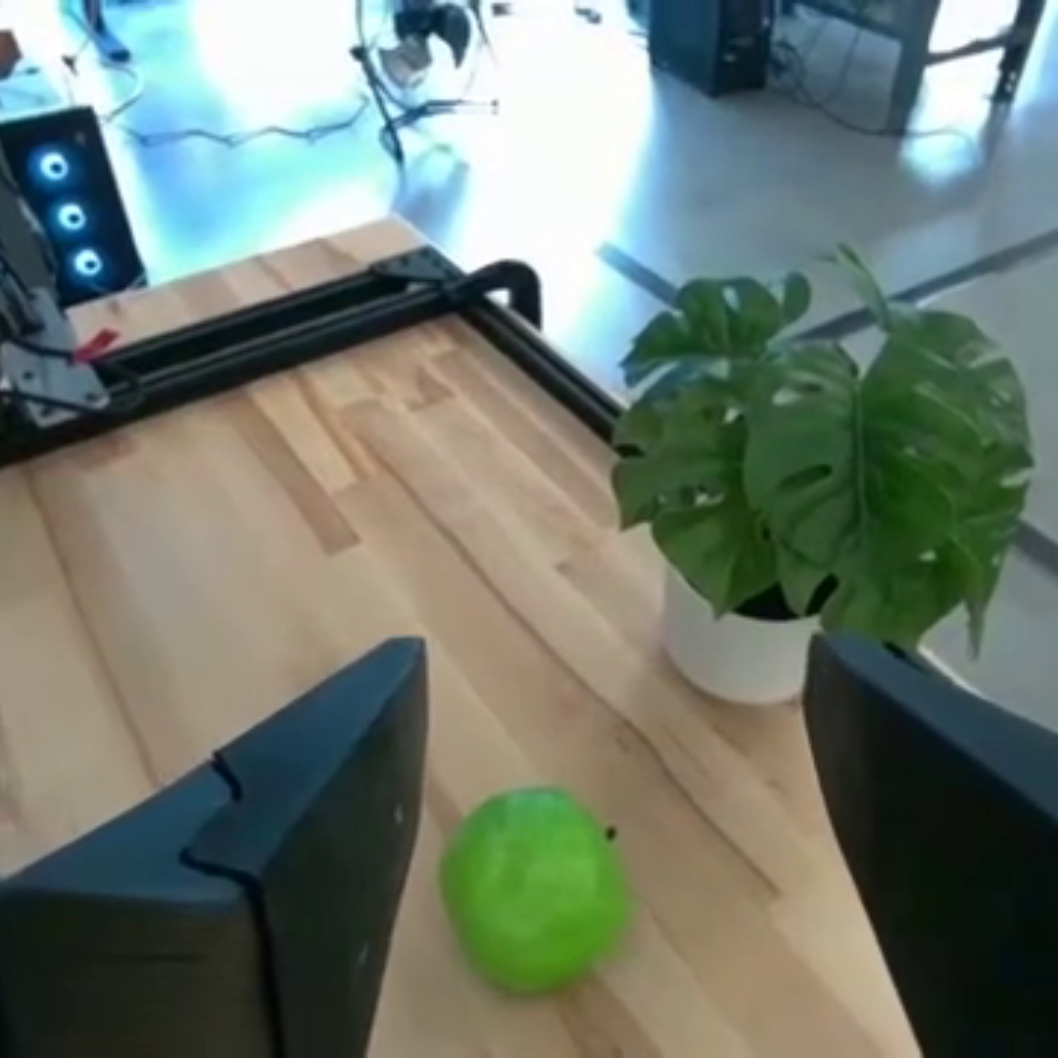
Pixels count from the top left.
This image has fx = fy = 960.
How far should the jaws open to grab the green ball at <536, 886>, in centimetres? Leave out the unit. 7.0
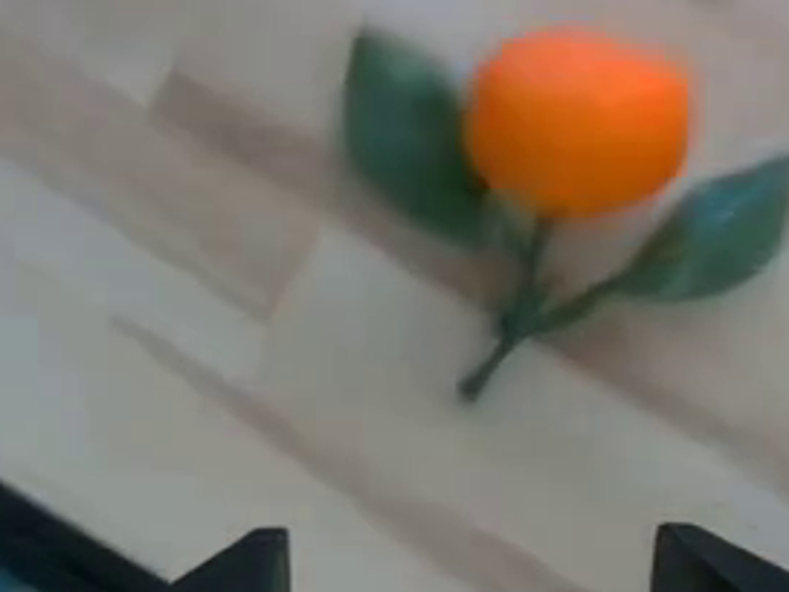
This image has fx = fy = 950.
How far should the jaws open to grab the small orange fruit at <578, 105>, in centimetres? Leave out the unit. 4.1
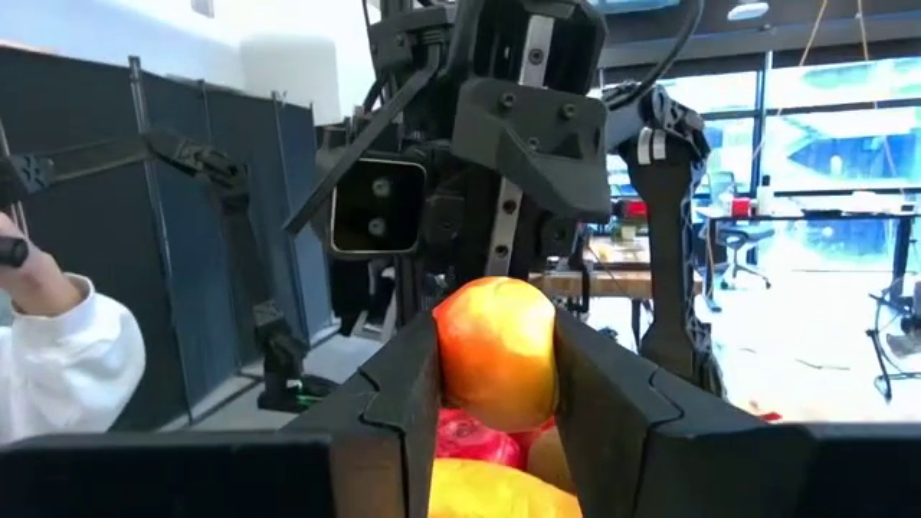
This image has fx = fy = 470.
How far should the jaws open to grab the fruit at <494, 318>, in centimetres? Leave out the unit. 2.0
